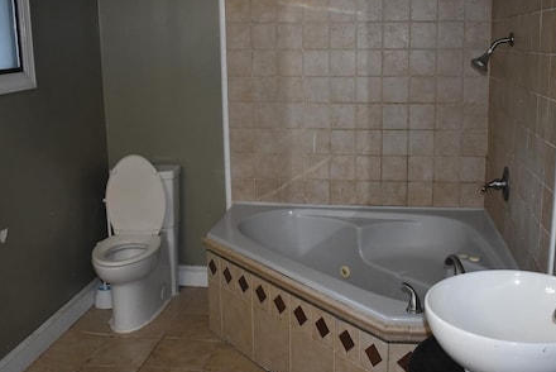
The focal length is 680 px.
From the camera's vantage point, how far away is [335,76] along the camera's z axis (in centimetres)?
384

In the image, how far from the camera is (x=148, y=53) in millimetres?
4080

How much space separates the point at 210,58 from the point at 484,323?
2612mm

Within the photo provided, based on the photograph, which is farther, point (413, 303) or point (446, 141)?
point (446, 141)

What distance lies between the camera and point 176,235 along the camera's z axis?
4166 mm

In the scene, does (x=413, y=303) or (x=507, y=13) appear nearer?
(x=413, y=303)

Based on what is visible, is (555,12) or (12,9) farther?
(12,9)

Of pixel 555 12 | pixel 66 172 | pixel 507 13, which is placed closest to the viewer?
pixel 555 12

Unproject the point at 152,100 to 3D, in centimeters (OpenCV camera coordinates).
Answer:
(-75, -51, 413)

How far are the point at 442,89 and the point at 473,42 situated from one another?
295mm

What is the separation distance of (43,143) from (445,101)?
7.05 feet

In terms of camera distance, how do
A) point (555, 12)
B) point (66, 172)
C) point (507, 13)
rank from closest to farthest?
point (555, 12), point (507, 13), point (66, 172)

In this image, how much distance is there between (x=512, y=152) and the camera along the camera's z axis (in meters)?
3.07

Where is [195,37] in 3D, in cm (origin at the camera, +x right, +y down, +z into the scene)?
(-48, -87, 399)

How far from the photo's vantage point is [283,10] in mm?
3828

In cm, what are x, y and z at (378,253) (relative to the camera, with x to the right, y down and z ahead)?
(56, 38, 381)

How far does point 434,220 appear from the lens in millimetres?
3753

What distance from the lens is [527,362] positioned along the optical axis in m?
1.49

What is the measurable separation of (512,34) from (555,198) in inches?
40.1

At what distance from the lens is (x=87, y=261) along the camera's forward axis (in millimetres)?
4061

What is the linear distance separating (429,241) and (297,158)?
2.92 feet

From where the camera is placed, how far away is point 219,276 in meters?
3.54

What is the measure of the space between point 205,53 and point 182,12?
27cm
